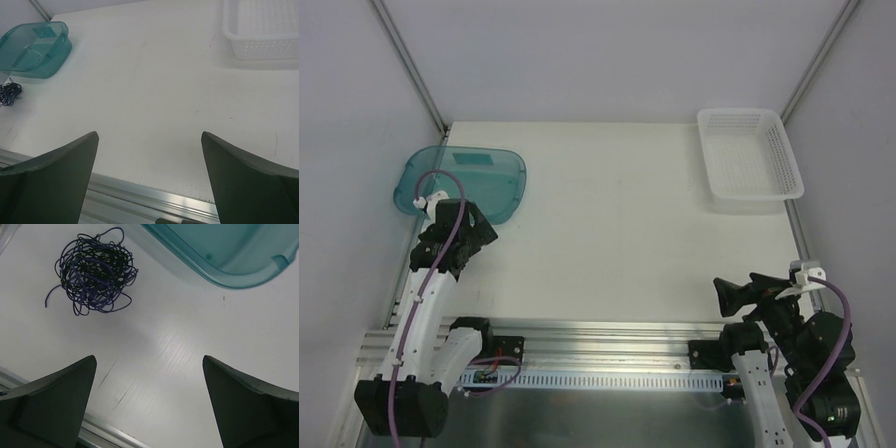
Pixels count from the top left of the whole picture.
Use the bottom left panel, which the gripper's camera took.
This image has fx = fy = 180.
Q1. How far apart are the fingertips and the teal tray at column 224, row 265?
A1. That's about 0.222 m.

